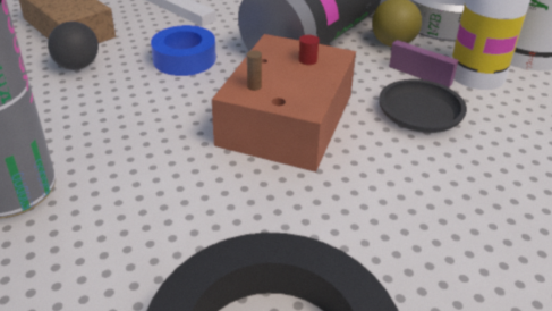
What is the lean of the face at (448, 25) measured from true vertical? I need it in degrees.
approximately 0 deg
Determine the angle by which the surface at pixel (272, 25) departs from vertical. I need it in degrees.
approximately 0 deg
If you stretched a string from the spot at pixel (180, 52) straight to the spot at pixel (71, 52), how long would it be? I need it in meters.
approximately 0.085 meters
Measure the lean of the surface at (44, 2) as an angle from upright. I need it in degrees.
approximately 89 deg
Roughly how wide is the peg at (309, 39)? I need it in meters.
approximately 0.014 meters
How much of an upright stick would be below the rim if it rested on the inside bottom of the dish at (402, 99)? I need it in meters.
approximately 0.007 meters
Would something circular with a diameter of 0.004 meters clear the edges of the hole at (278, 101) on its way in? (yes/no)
yes
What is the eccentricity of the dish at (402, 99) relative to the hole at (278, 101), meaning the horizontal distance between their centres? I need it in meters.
approximately 0.116 meters
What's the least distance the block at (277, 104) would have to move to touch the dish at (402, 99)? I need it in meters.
approximately 0.022 meters
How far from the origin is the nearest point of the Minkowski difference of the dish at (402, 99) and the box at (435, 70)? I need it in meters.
approximately 0.012 meters
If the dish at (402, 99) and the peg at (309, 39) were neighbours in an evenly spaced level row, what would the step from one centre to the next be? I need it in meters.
approximately 0.086 meters
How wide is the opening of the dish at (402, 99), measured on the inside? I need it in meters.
approximately 0.055 meters
